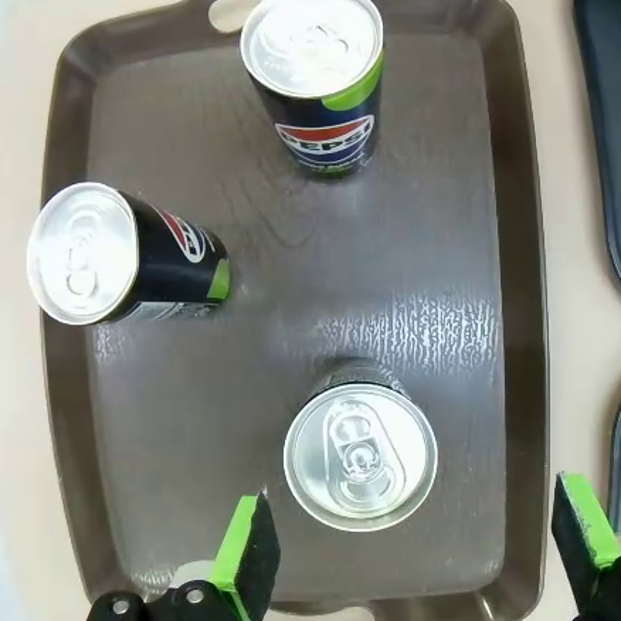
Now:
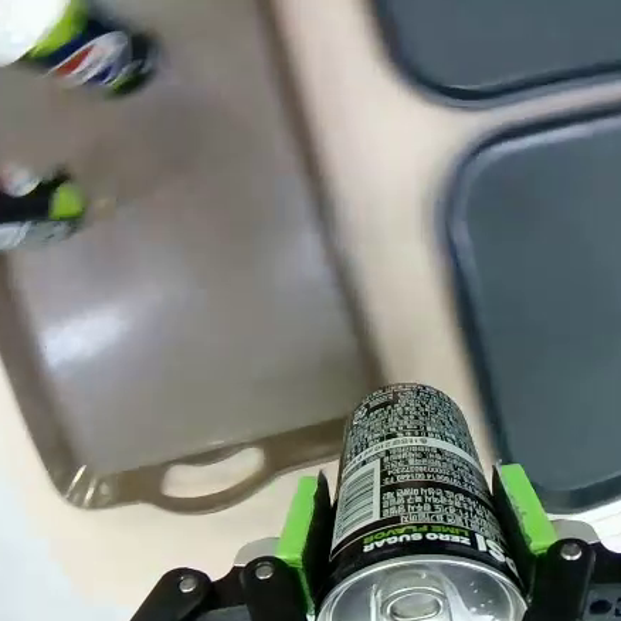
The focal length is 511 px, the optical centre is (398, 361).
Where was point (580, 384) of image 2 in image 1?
out of view
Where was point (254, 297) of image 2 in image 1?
hidden
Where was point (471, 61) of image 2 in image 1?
out of view
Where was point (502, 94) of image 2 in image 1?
out of view
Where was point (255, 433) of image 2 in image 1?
[366, 594]
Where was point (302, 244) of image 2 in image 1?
[483, 417]
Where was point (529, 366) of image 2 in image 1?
out of view
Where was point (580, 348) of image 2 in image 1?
out of view
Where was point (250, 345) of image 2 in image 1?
hidden
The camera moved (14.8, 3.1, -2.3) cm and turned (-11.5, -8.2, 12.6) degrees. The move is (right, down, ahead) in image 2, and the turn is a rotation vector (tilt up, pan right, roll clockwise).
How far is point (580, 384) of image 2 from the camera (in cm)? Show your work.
Same point in image 1: out of view, so can't triangulate
Estimated depth: about 32.6 cm
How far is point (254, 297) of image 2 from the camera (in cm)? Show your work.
Same point in image 1: hidden, so can't triangulate
Estimated depth: about 31.5 cm
